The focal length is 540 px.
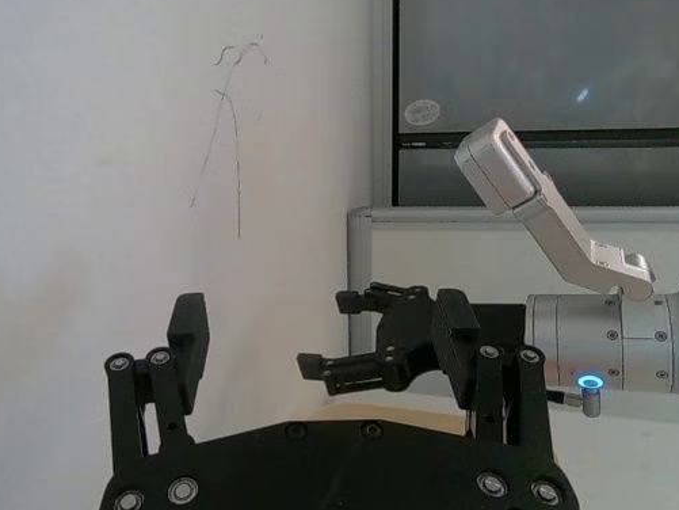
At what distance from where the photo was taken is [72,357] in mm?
258

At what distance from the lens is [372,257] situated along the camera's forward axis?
933mm

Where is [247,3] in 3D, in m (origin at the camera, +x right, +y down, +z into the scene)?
(-0.074, -0.203, 0.421)

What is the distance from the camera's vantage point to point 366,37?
39.40 inches

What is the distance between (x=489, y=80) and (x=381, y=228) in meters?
0.46

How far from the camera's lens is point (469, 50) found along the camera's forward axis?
3.697 ft

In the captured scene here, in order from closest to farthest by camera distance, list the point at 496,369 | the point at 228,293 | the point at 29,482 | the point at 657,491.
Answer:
1. the point at 496,369
2. the point at 29,482
3. the point at 228,293
4. the point at 657,491

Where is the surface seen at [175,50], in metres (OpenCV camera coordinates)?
(-0.101, -0.125, 0.320)

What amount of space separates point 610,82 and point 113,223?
1135 mm

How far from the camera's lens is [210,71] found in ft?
1.21

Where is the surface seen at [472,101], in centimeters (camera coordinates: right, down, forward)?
(28.4, -33.1, 115.6)

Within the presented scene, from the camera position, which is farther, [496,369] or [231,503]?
[496,369]

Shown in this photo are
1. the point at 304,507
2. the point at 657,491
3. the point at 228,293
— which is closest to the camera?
the point at 304,507

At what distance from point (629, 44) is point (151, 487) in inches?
49.70

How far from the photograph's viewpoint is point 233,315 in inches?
17.83

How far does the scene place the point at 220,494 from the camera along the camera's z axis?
4.24 inches

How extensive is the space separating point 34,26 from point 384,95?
957mm

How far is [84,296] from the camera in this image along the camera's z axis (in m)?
0.26

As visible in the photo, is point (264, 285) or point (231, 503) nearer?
point (231, 503)

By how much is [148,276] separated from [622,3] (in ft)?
3.75

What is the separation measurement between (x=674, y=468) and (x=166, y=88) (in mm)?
880

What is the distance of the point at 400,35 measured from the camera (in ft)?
3.71

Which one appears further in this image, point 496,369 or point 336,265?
point 336,265
